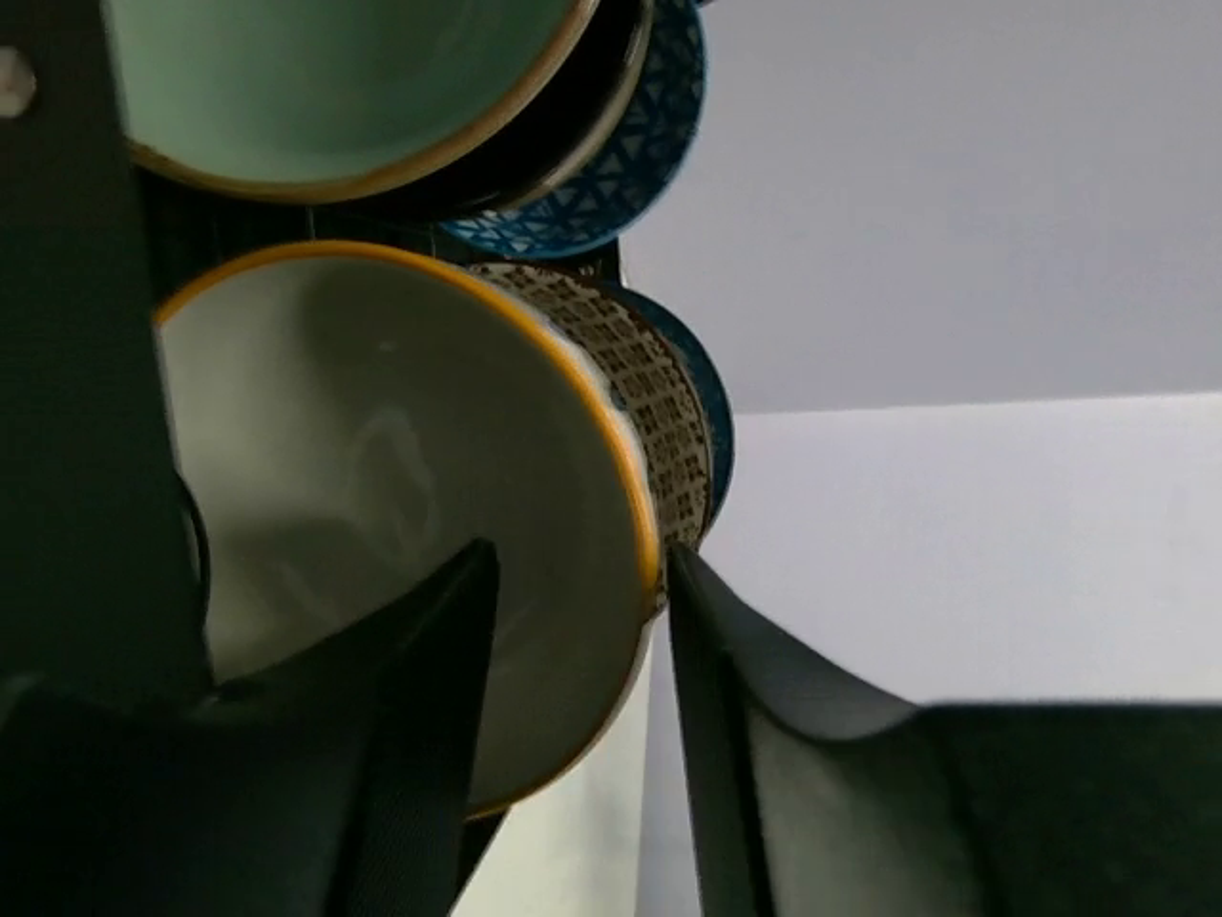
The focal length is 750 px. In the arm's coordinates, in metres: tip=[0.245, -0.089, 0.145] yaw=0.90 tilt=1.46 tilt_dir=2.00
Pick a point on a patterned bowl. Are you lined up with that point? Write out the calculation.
Patterned bowl: at (604, 199)
Where the gripper would land if it went straight down: (348, 554)
Error right in the picture ≈ 0.079 m
Error up in the picture ≈ 0.128 m
Picture right, in the arm's axes = (cos(yaw), sin(yaw)) = (cos(0.90), sin(0.90)) = (0.622, 0.783)
Picture up, in the arm's axes = (-sin(yaw), cos(yaw)) = (-0.783, 0.622)
Move = error right × picture right + error up × picture up = 0.079 × (0.622, 0.783) + 0.128 × (-0.783, 0.622) = (-0.051, 0.141) m
New position = tip + move = (0.245, -0.089) + (-0.051, 0.141) = (0.194, 0.052) m
Distance to move = √((-0.051)² + 0.141²) = 0.150 m
Lined up (within 0.02 m)? 0.150 ≥ 0.02, so no
